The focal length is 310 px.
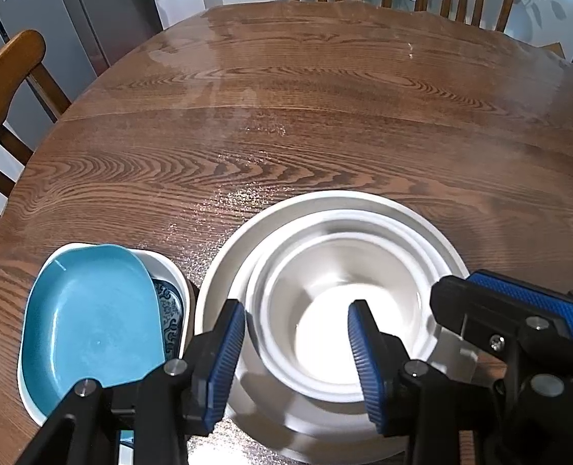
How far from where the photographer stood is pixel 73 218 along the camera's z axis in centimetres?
25.5

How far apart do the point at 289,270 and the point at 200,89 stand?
27.9 cm

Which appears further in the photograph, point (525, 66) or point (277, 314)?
point (525, 66)

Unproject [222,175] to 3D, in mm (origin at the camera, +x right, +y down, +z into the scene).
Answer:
(-55, -49, 262)

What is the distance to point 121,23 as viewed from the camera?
2.979ft

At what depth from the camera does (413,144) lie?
265mm

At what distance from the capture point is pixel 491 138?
10.49 inches

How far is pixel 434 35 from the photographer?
0.38m

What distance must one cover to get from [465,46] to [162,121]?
44.9cm

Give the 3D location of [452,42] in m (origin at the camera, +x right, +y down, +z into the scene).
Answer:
(0.256, -0.297, 0.370)

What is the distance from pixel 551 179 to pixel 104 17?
133.4 cm

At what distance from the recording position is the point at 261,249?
0.15 m

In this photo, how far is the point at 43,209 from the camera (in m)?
0.27

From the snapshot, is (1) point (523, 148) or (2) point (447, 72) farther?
(2) point (447, 72)

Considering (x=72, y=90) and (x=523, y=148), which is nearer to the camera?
(x=523, y=148)

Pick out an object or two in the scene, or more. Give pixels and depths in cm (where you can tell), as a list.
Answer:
- blue oval dish [90, 320]: 19.1 cm
- round wooden table [350, 126]: 28.0 cm
- nested white bowls [340, 335]
- white patterned dish [169, 299]: 19.8 cm

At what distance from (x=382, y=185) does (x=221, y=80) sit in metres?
0.23

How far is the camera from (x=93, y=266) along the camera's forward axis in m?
0.20
